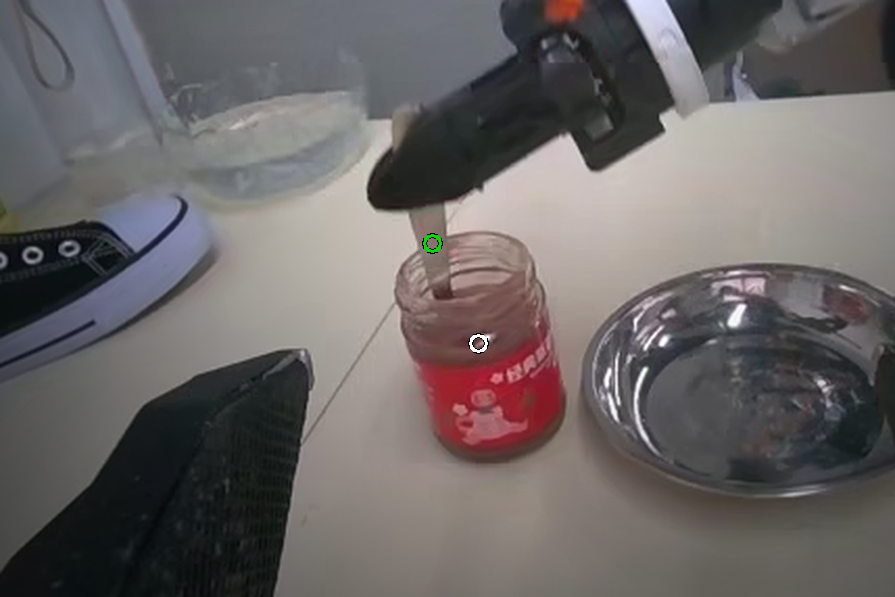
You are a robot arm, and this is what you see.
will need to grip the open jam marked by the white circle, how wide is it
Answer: 2.1 inches
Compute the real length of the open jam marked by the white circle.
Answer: 3.6 inches
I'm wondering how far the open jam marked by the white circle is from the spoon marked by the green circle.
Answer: 1.7 inches
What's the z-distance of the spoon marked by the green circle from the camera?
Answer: 12.4 inches
